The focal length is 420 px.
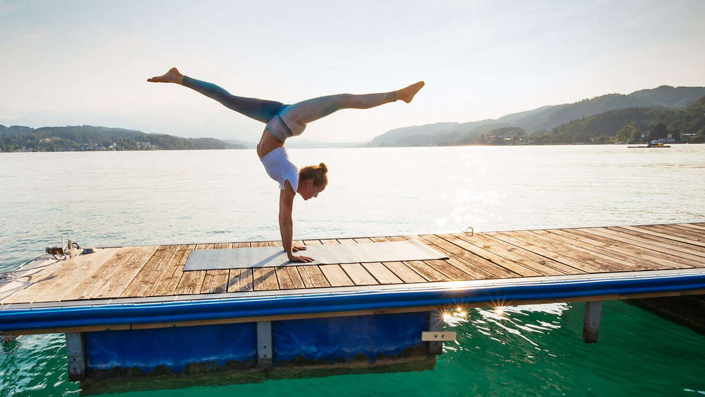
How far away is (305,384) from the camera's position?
6011 mm

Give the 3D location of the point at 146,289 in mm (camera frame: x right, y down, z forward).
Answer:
(-2802, 1238, 5365)

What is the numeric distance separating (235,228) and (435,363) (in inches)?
515

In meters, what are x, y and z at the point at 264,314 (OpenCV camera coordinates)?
(-1.15, 1.48, 5.17)

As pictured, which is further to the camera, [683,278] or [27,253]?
[27,253]

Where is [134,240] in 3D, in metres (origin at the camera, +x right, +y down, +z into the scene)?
(-8.20, 1.59, 14.88)

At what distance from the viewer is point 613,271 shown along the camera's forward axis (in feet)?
22.5

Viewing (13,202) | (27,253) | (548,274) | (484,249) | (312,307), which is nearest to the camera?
(312,307)

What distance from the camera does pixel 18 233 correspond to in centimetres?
1541

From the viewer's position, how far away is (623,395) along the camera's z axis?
247 inches

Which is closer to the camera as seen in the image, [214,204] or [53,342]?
[53,342]

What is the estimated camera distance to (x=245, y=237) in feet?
51.9

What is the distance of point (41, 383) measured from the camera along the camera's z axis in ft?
18.8

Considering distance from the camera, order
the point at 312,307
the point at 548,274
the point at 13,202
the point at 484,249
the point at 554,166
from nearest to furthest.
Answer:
the point at 312,307 → the point at 548,274 → the point at 484,249 → the point at 13,202 → the point at 554,166

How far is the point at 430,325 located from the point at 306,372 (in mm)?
1923

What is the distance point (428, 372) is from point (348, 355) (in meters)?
1.34

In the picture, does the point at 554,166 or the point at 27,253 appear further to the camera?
the point at 554,166

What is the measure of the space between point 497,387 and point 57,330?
594 cm

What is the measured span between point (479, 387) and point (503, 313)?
298 cm

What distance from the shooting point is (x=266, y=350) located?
5.60m

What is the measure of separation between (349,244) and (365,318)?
2.25m

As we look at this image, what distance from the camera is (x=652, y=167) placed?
193ft

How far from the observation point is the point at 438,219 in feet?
72.5
